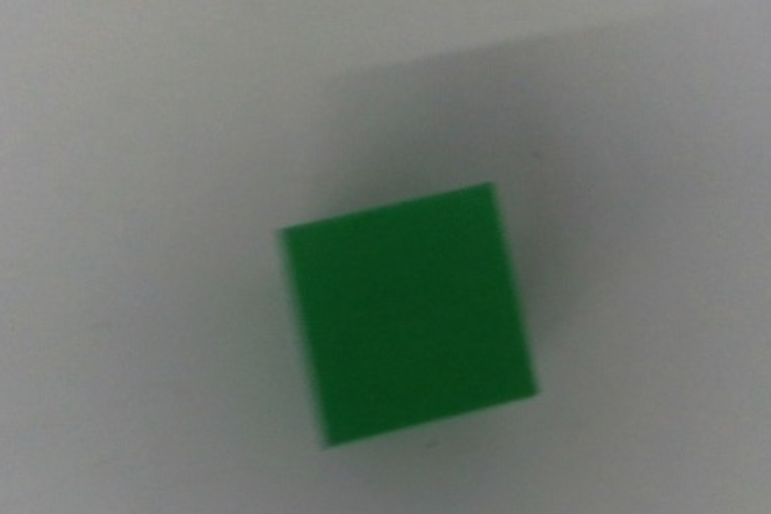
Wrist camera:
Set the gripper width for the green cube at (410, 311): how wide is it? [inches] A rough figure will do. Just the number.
2
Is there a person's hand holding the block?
No, no hand is visible.
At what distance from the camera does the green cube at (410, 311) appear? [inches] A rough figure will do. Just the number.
8
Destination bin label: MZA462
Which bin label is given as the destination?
The destination bin label is MZA462.
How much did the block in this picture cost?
I can't tell what the block cost from a photo.
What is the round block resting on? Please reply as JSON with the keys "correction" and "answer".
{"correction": "The block is not round; its visible face is square.", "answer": "a plain grey surface"}
